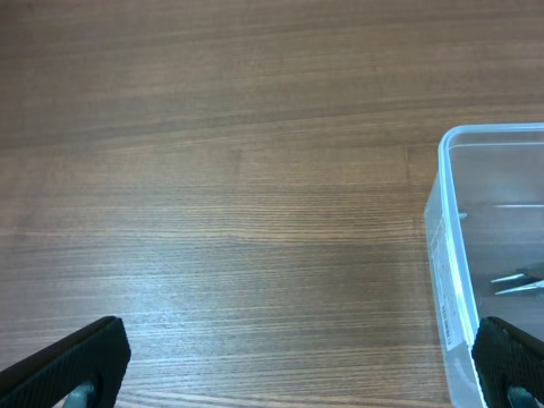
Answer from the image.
> Between the spot at (109, 190) and the spot at (50, 307), which is nearer the lens?
The spot at (50, 307).
> Compare the depth of the spot at (297, 56) and the spot at (93, 290). Which is farther?
The spot at (297, 56).
> What depth does the camera see the spot at (74, 169) at?
Approximately 39.2 cm.
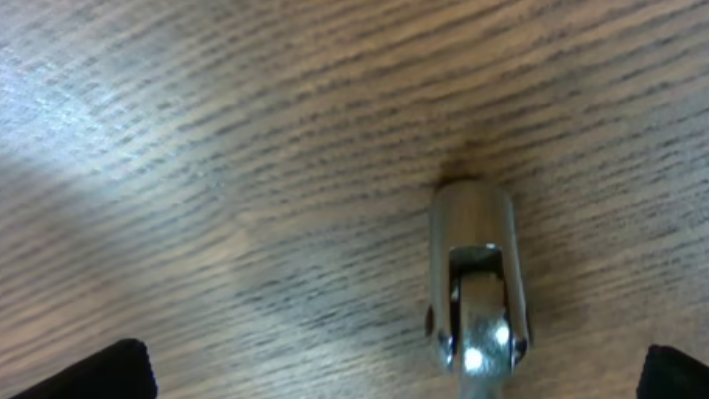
> Between the spot at (72, 179) and the spot at (702, 138), which is nearer the lens?
The spot at (702, 138).
> Compare the depth of the spot at (650, 129) and the spot at (311, 294). Which is farther?
The spot at (311, 294).
> What depth does the camera see the spot at (647, 233) at?
Approximately 9.9 cm.
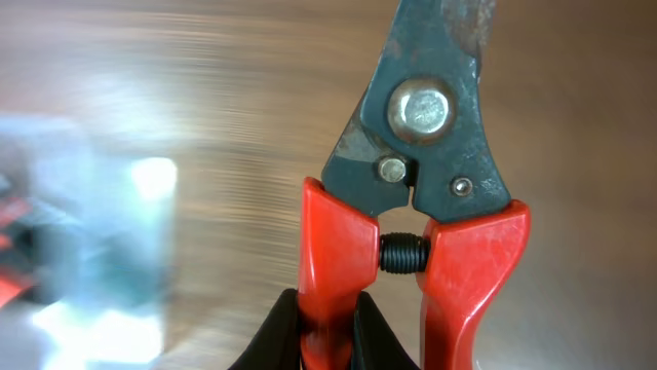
> What depth does the camera see the spot at (601, 108) at?
Approximately 21.1 cm.
